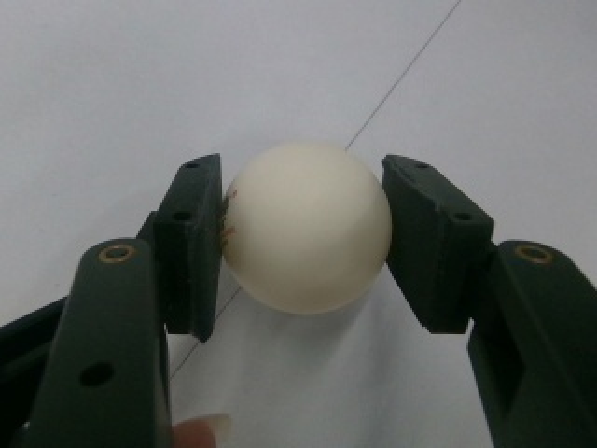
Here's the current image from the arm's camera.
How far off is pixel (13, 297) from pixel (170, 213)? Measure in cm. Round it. 6cm
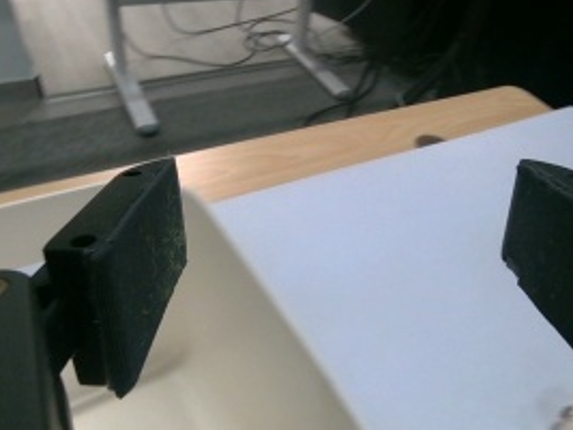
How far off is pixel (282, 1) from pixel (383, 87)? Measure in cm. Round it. 98cm
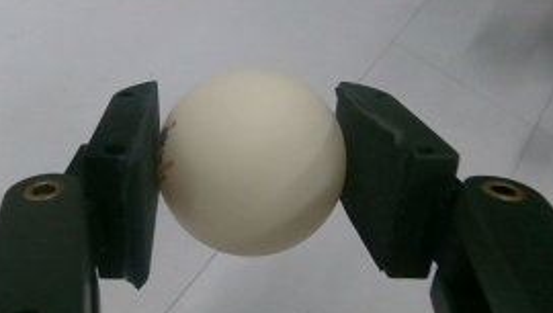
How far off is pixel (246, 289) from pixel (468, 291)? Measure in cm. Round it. 12cm
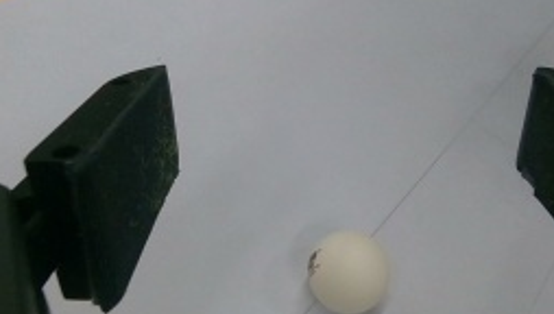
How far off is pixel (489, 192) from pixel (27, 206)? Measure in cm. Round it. 28cm
